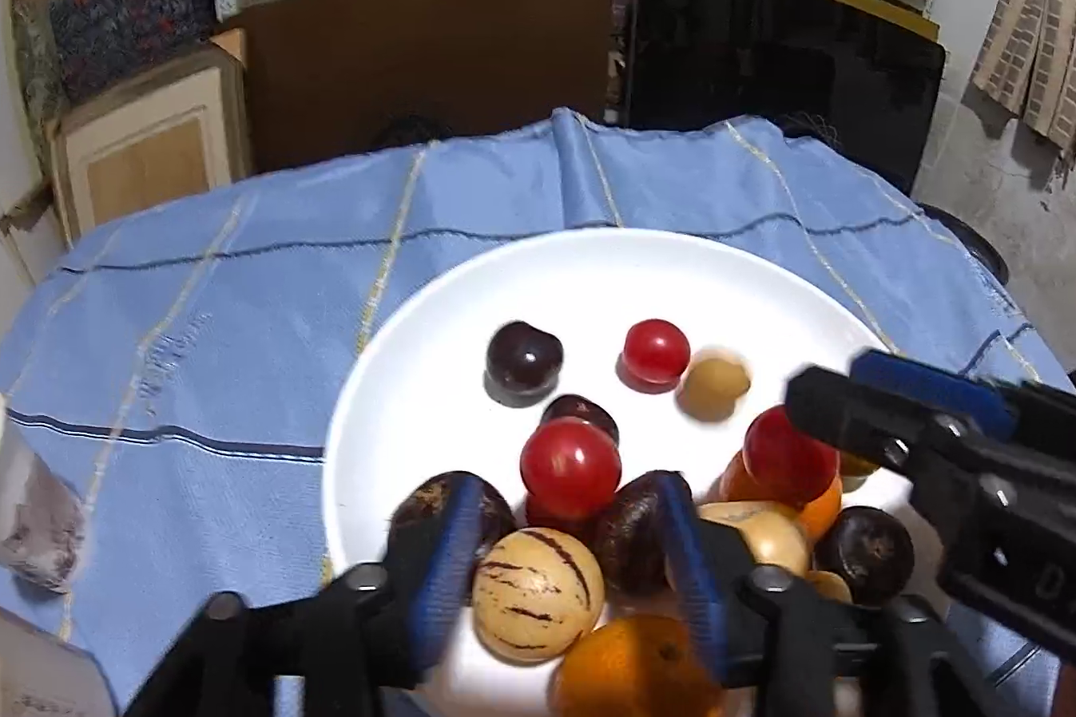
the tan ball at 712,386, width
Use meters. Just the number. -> 0.025
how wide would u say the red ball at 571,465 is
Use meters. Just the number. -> 0.031
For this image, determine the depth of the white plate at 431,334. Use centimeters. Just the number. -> 21.0
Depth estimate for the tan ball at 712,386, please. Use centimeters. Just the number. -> 19.9
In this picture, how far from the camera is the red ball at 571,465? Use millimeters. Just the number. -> 140
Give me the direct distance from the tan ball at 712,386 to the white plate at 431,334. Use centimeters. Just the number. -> 12.3
